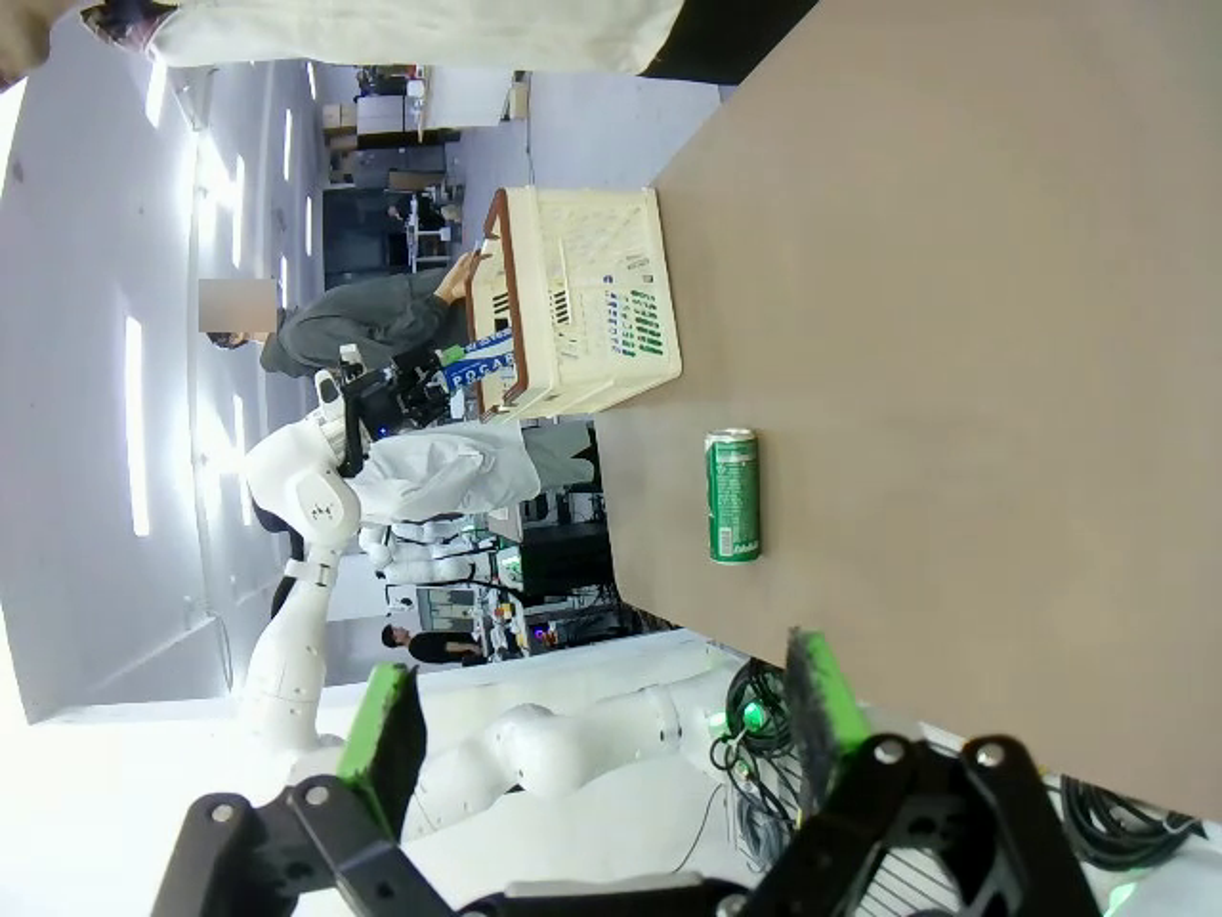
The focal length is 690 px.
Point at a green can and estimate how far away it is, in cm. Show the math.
Pixel: (736, 493)
Edges: (731, 428), (735, 564)
Size in the image = √((735 − 731)² + (564 − 428)²) = 136 px
Real size ≈ 13.5 cm
Distance from the camera = focal length × real size ÷ size in the image = 690 × 13.5 ÷ 136 = 68.5 cm
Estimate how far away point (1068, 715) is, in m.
0.341
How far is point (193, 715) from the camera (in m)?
1.667
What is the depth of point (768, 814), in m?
0.948
